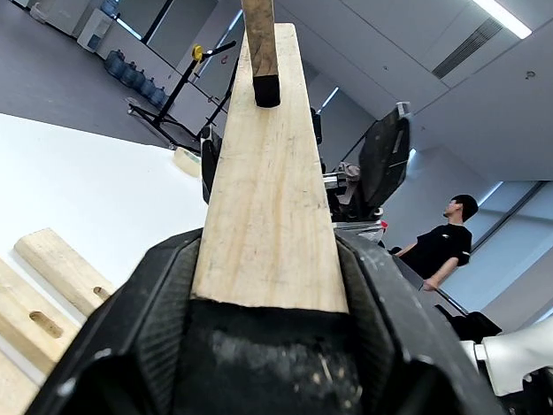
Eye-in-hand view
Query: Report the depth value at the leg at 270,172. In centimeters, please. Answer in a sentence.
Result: I'd say 9.7 centimeters.
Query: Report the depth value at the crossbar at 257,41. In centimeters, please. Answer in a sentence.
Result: I'd say 10.6 centimeters.
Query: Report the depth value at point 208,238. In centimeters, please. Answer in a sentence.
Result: I'd say 8.1 centimeters.
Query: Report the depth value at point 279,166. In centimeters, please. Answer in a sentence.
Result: I'd say 9.9 centimeters.
